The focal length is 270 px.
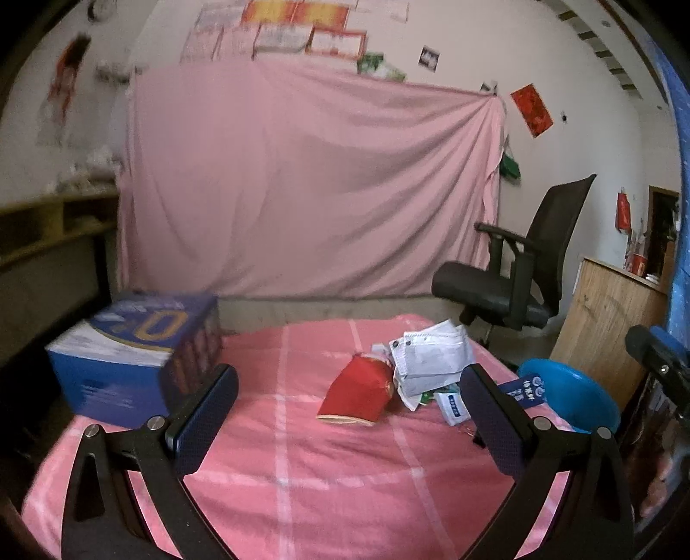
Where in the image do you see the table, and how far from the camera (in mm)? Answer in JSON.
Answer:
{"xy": [302, 496], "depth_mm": 134}

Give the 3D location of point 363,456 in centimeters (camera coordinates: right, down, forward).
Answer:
(1.3, 12.7, 17.2)

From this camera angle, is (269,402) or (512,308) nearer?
(269,402)

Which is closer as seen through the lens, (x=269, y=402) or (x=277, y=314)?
(x=269, y=402)

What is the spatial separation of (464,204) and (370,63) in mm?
826

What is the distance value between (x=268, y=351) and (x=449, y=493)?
0.249 metres

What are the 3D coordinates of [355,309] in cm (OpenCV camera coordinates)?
(4.5, 9.2, 127.9)

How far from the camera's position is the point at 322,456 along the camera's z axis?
170 millimetres

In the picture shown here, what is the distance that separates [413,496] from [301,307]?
1.128 m

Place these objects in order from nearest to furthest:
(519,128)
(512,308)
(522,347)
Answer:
1. (512,308)
2. (519,128)
3. (522,347)

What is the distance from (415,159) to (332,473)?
1.195m

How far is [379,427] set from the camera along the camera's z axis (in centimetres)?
20.3

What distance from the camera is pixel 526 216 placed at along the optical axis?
1.238 meters

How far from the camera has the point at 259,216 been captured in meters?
1.029

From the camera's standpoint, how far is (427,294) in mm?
1253

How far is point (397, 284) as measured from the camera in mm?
1213

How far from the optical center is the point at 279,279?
113.0 cm

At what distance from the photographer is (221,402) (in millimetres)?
86
